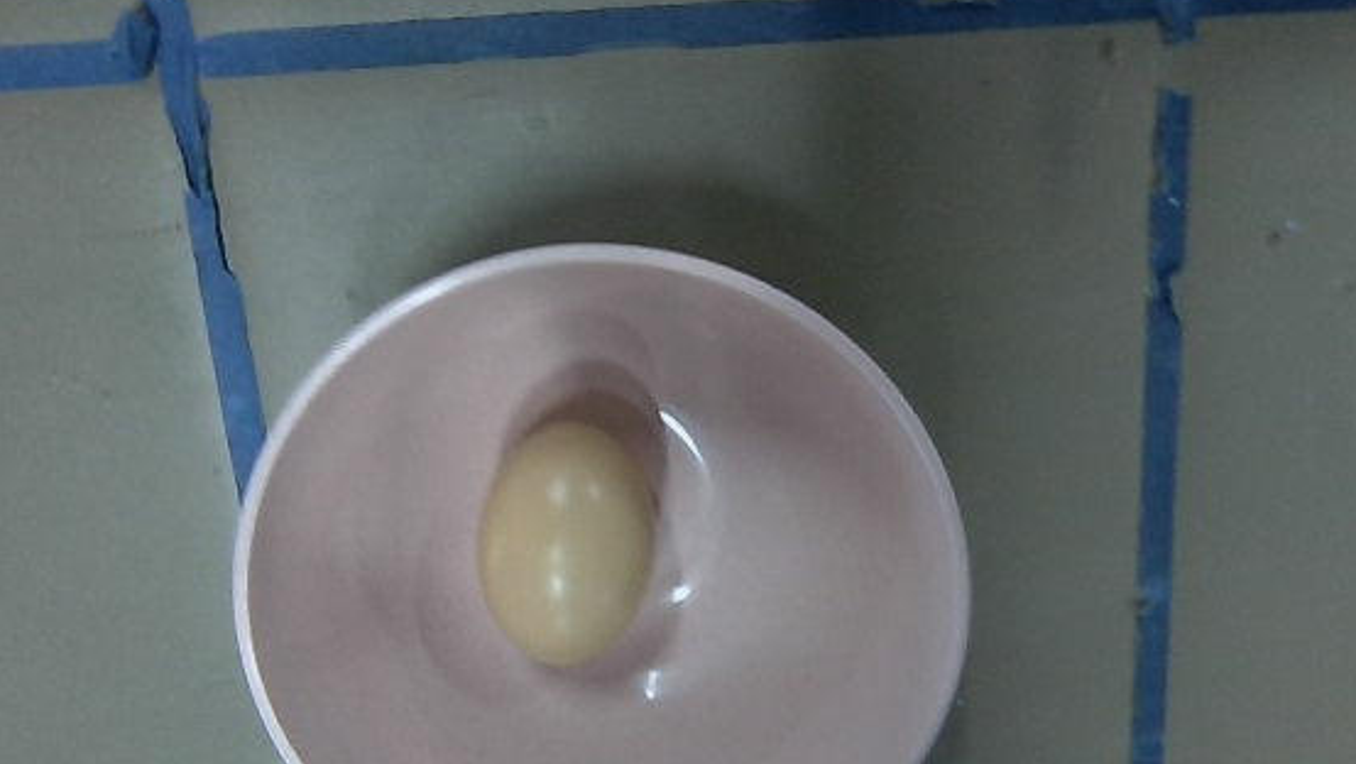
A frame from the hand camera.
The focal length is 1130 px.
width (the egg) - 0.04m
the egg end-to-end length - 0.06m
the egg camera depth - 0.26m
